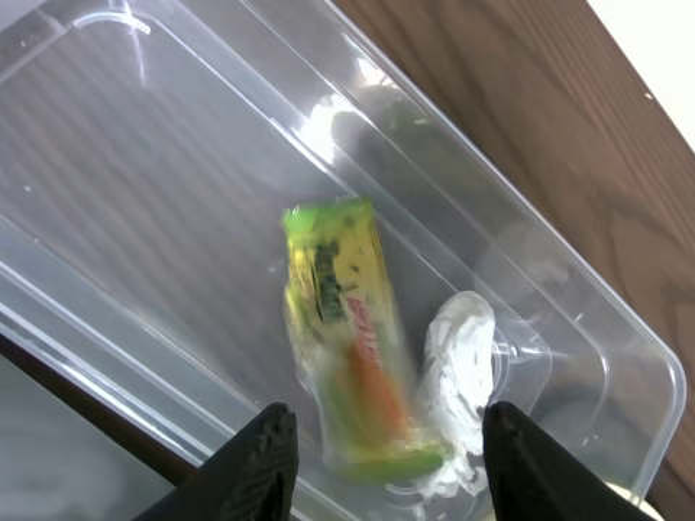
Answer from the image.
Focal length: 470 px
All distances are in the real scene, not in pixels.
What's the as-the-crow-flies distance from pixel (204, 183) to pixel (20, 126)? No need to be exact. 8 cm
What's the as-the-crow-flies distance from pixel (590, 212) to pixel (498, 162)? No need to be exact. 7 cm
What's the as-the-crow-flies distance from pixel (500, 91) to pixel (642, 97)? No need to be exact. 12 cm
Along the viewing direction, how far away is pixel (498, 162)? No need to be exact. 29 cm
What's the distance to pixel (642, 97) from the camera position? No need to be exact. 32 cm
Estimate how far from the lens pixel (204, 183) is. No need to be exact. 24 cm
